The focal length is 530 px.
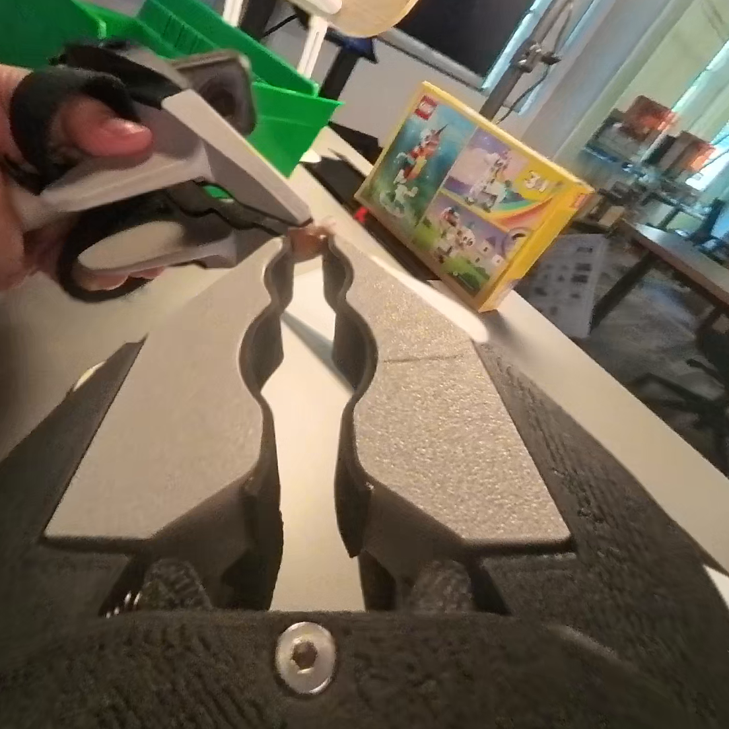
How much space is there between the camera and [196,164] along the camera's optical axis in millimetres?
147

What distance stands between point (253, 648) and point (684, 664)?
0.140 feet

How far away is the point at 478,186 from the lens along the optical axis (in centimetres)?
49.0

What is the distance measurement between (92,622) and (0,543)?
0.060 ft

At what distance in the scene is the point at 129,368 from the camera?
0.087 m

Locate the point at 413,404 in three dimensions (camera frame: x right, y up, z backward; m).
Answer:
(0.007, -0.005, -0.086)

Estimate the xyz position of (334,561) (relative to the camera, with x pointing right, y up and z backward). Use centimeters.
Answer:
(-1.4, -7.6, -22.8)

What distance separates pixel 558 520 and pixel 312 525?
0.175m

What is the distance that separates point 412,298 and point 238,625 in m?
0.069

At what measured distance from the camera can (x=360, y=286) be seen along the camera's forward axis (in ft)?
0.362

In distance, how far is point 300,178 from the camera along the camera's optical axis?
1.791ft

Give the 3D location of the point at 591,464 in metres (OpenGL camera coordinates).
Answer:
(0.031, -0.013, -0.080)

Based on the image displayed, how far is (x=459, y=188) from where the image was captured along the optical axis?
1.646 feet

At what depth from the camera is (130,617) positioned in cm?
5.5

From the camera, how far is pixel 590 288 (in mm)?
2290

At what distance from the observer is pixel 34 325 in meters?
0.225
